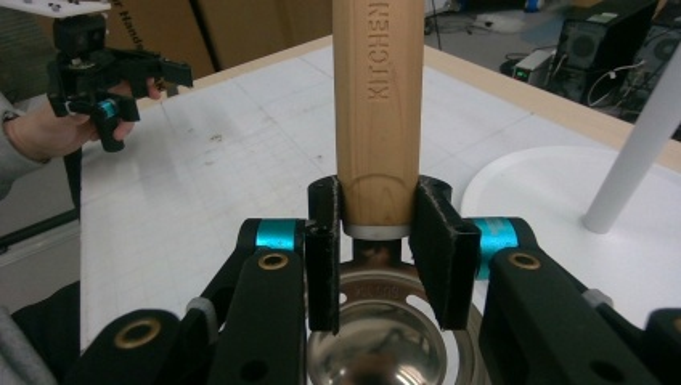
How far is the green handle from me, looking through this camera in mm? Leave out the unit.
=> Green handle not visible.
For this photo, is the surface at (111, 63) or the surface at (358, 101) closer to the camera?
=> surface at (358, 101)
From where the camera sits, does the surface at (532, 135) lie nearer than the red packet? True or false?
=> No red packet visible.
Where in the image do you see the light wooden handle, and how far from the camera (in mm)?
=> (378, 103), 95 mm
